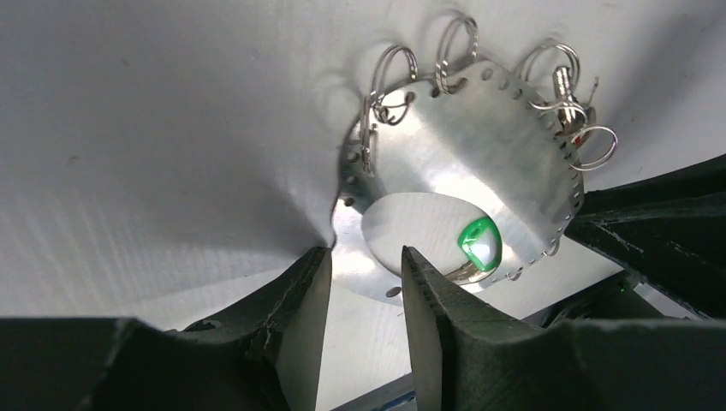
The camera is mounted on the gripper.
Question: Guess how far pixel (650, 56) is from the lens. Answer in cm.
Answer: 17.4

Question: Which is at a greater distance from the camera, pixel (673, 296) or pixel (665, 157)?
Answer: pixel (665, 157)

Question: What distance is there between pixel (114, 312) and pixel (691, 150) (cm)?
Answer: 37.4

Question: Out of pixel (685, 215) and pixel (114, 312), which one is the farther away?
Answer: pixel (685, 215)

